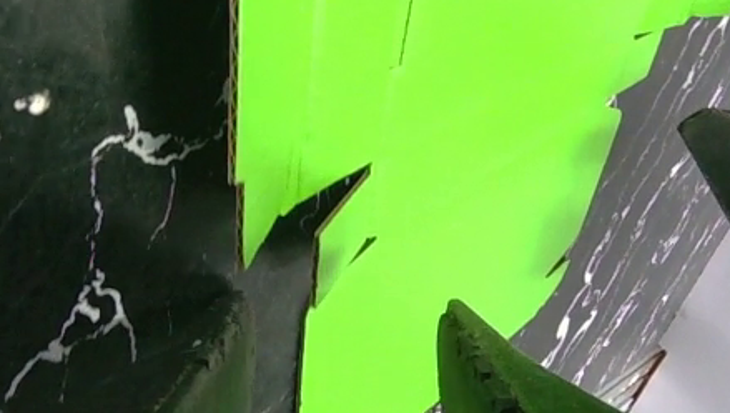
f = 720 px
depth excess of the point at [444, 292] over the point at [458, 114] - 5.1 cm
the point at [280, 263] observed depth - 15.4 cm
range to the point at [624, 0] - 21.6 cm
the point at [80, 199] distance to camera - 10.6 cm
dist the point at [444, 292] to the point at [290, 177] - 10.4 cm
